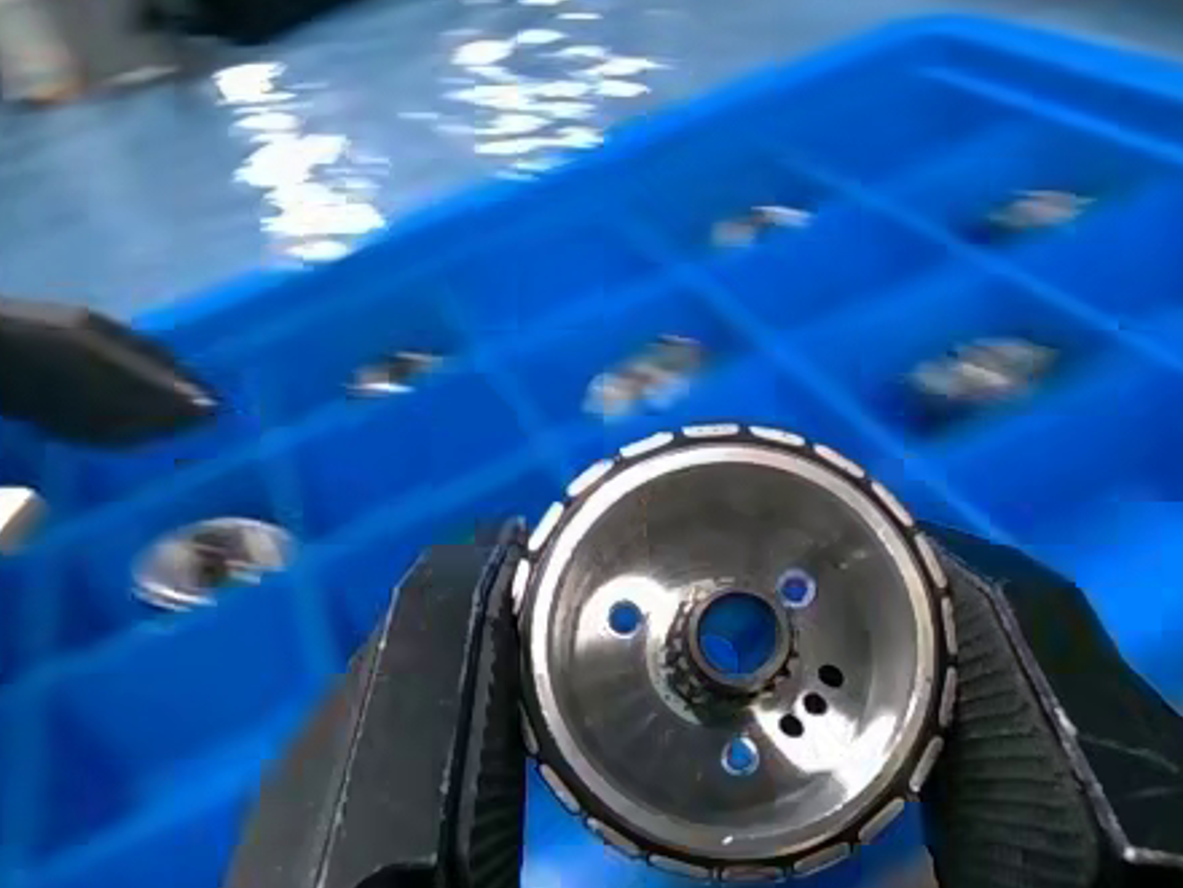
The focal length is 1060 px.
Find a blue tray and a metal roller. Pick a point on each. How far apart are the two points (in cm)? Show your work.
Blue tray: at (1160, 470), depth ≈ 19.2 cm
Metal roller: at (739, 621), depth ≈ 8.6 cm
Gap across the image ≈ 9.3 cm
Depth gap = 19.2 − 8.6 = 10.6 cm
Total distance = √(gap across the image² + depth gap²) = √(9.3² + 10.6²) = 14.1 cm
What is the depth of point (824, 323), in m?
0.239
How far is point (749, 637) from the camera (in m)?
0.085
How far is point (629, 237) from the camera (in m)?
0.302
